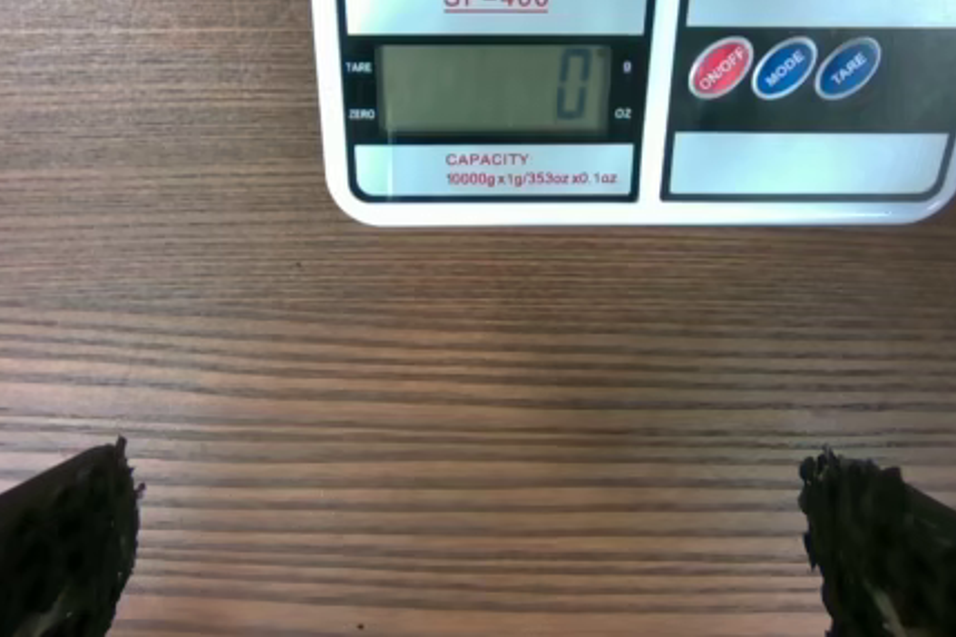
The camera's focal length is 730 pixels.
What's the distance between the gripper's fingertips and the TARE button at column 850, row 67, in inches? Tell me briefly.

Around 5.0 in to the TARE button at column 850, row 67.

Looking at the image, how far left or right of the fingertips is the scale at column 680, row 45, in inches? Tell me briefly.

For the scale: 1.7 in right.

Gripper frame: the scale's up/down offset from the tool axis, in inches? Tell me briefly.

1.6 in up in the wrist view.

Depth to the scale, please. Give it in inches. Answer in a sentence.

The camera is 6.2 in from the scale.

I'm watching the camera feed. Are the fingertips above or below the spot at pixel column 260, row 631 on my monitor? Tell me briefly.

In the image, the fingertips are above the spot at pixel column 260, row 631.

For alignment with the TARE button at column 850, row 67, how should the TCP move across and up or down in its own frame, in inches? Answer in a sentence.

Go 3.2 in right and 1.4 in up.

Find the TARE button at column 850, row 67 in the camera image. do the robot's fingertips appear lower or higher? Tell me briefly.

In the camera image, the robot's fingertips appear lower than the TARE button at column 850, row 67.

